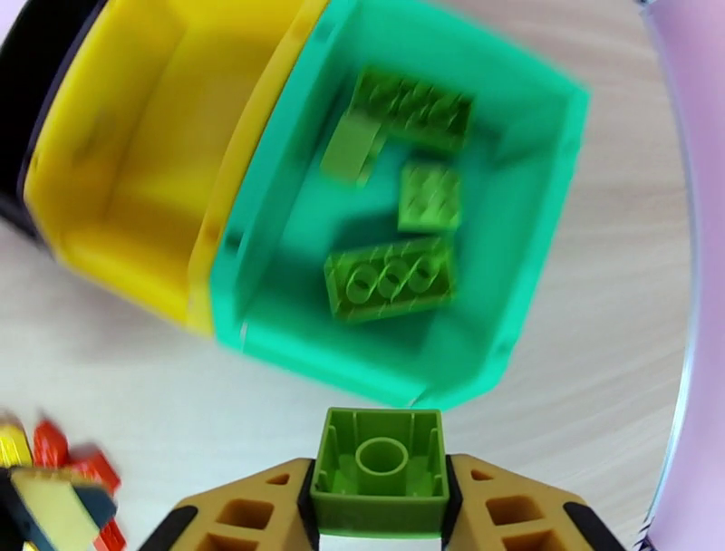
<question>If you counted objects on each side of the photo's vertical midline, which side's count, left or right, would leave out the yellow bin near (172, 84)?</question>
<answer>Right.</answer>
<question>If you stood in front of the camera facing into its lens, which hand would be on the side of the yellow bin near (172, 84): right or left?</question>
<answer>Right.</answer>
